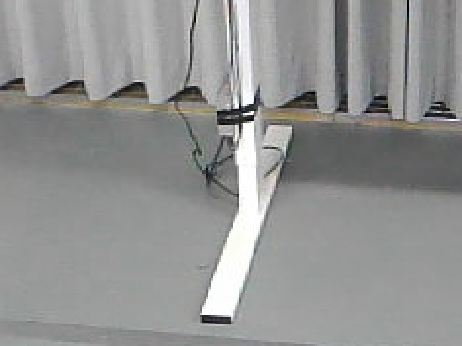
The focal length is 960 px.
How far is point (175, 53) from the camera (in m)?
2.459
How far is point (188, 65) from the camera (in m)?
2.447
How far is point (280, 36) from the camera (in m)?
2.400
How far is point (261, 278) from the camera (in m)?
1.963
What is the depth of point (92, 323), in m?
1.843
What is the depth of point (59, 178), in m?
2.316
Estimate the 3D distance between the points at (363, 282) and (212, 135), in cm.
70.6
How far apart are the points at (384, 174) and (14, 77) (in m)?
1.090
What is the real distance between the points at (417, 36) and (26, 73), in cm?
109.4
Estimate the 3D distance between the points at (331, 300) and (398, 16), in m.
0.716
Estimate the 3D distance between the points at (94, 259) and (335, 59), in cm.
72.8
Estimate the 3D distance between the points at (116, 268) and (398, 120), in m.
0.802
